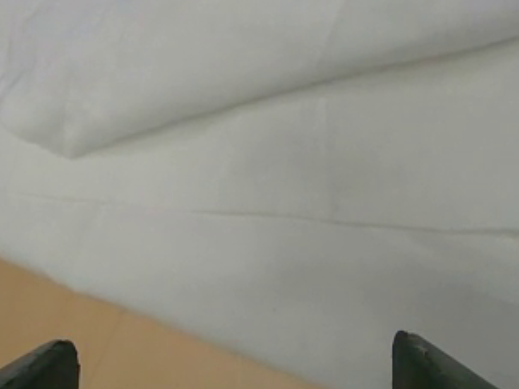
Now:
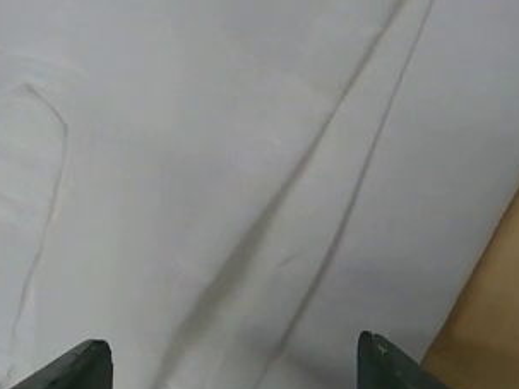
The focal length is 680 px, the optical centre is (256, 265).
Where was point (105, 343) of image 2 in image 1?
on the gripper
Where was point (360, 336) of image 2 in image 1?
moved
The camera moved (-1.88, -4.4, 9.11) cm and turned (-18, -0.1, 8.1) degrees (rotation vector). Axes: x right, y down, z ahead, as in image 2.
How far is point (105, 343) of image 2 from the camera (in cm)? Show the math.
Match in image 1: it moves with the camera, so can't triangulate
Depth ≈ 14.2 cm
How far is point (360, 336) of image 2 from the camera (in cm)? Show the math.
Match in image 1: it moved, so can't triangulate
Depth ≈ 15.3 cm
